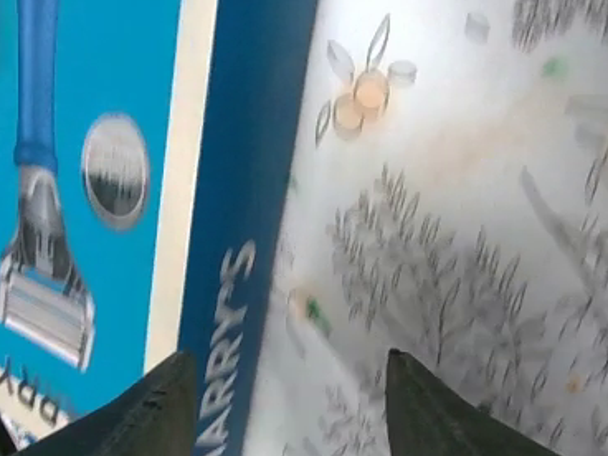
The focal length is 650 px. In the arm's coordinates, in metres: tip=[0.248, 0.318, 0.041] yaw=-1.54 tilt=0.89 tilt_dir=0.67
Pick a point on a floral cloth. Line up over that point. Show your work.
Floral cloth: pixel (557, 194)
Spot straight below the gripper: (350, 342)
Error right in the picture ≈ 0.050 m
Error up in the picture ≈ 0.040 m
Picture right, in the arm's axes = (cos(yaw), sin(yaw)) = (cos(-1.54), sin(-1.54)) = (0.031, -1.000)
Picture up, in the arm's axes = (-sin(yaw), cos(yaw)) = (1.000, 0.031)
Move = error right * picture right + error up * picture up = 0.050 * (0.031, -1.000) + 0.040 * (1.000, 0.031) = (0.042, -0.049) m
New position = tip + move = (0.248, 0.318) + (0.042, -0.049) = (0.290, 0.269) m
Length of the move = sqrt(0.042^2 + (-0.049)^2) = 0.065 m
Lined up before moving (within 0.02 m)? 0.065 >= 0.02, so no
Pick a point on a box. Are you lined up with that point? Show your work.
Box: pixel (124, 22)
Spot straight below the gripper: (350, 342)
Error right in the picture ≈ -0.038 m
Error up in the picture ≈ 0.078 m
Picture right, in the arm's axes = (cos(yaw), sin(yaw)) = (cos(-1.54), sin(-1.54)) = (0.031, -1.000)
Picture up, in the arm's axes = (-sin(yaw), cos(yaw)) = (1.000, 0.031)
Move = error right * picture right + error up * picture up = -0.038 * (0.031, -1.000) + 0.078 * (1.000, 0.031) = (0.077, 0.040) m
New position = tip + move = (0.248, 0.318) + (0.077, 0.040) = (0.325, 0.358) m
Length of the move = sqrt(0.077^2 + 0.040^2) = 0.087 m
Lined up (within 0.02 m)? 0.087 >= 0.02, so no
